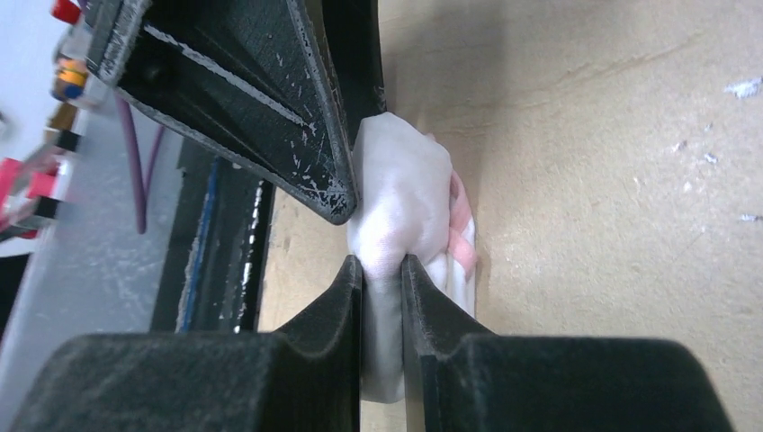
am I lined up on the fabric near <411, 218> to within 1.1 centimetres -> no
